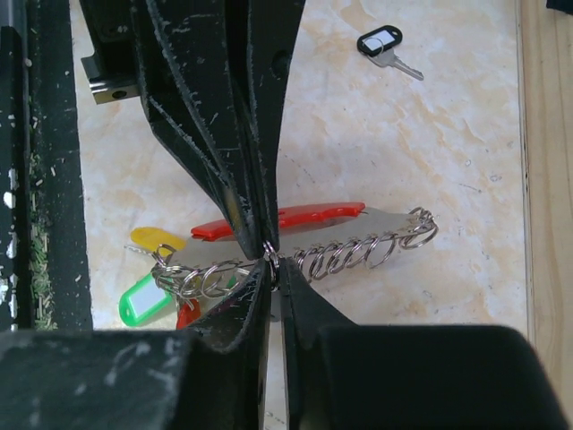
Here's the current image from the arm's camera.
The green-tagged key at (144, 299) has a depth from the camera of 20 centimetres.
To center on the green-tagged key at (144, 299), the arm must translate left.
